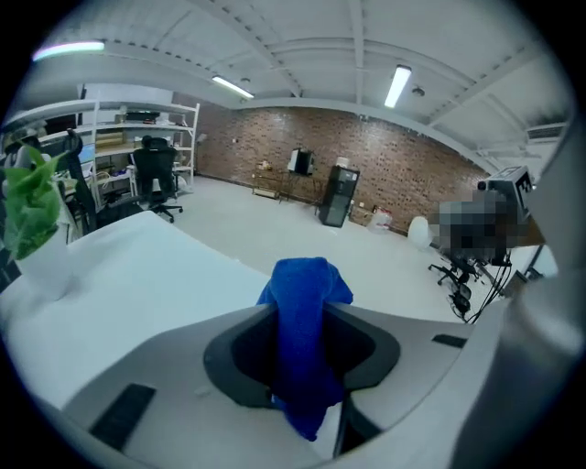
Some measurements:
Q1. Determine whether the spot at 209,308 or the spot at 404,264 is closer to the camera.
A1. spot at 209,308

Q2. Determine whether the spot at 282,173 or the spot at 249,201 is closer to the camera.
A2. spot at 249,201

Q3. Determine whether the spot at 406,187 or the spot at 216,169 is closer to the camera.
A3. spot at 406,187

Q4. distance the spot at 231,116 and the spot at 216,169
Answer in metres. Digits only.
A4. 1.82

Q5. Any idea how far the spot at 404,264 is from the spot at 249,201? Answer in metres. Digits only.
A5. 3.19

